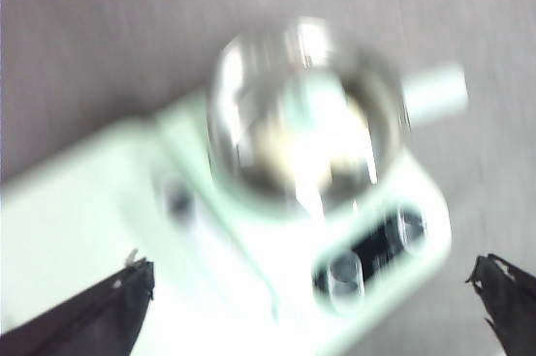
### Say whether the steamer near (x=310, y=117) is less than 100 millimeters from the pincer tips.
no

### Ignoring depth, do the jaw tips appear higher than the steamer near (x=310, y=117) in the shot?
no

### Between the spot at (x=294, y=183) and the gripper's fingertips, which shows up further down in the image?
the gripper's fingertips

